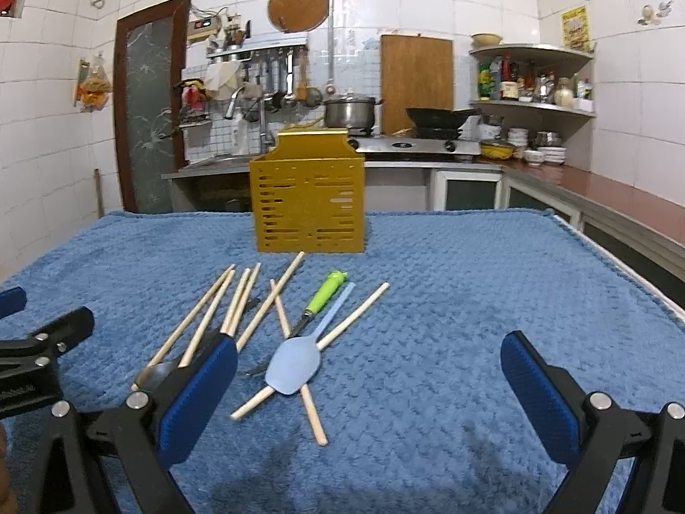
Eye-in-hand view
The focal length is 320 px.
<question>Tell me the width of the yellow perforated utensil holder near (307, 186) in the real world. Report lengths in centimetres.</question>
<answer>14.9</answer>
<question>Compare the depth of the blue towel near (433, 473) and the yellow perforated utensil holder near (307, 186). Which is farther?</question>
<answer>yellow perforated utensil holder</answer>
